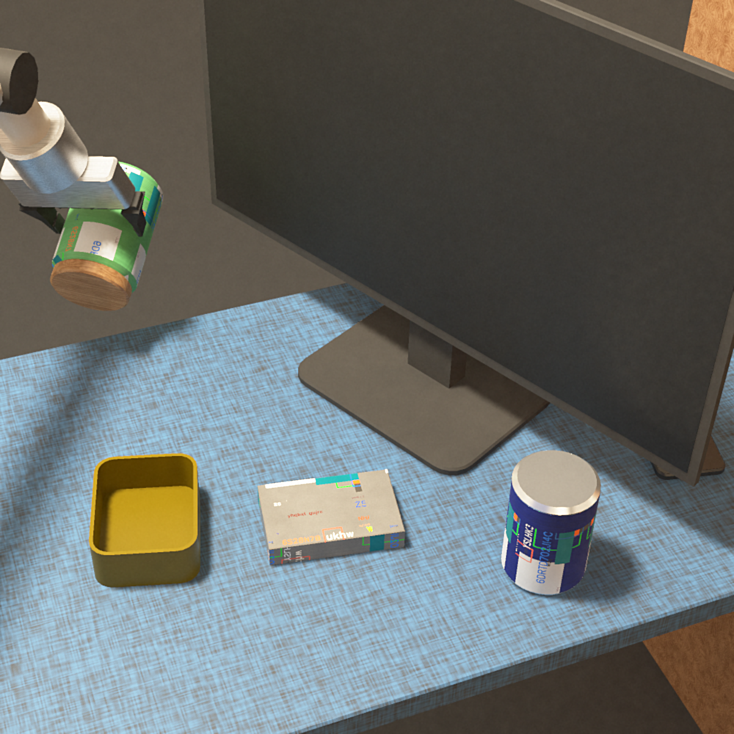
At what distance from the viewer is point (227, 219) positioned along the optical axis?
104.85 inches

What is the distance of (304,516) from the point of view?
3.966ft

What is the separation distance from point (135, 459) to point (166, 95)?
6.308 ft

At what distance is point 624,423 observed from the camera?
119.0cm

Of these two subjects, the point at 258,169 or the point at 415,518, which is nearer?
the point at 415,518

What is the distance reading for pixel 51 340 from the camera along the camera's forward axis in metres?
2.382

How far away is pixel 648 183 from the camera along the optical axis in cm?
104.0

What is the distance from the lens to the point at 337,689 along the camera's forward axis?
1.100 meters

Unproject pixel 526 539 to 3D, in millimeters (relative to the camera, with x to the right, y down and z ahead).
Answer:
(133, 144, 1136)

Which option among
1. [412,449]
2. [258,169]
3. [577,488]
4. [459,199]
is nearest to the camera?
[577,488]

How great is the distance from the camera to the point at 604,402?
1194 millimetres

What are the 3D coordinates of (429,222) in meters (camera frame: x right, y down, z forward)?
(0.057, -0.132, 1.238)

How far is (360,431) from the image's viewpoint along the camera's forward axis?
1.324 metres

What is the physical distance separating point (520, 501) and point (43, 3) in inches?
102.04

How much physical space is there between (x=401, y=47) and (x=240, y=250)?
1.462 m

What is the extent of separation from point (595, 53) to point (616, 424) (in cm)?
34.2

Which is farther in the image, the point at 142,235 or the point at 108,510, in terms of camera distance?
the point at 142,235
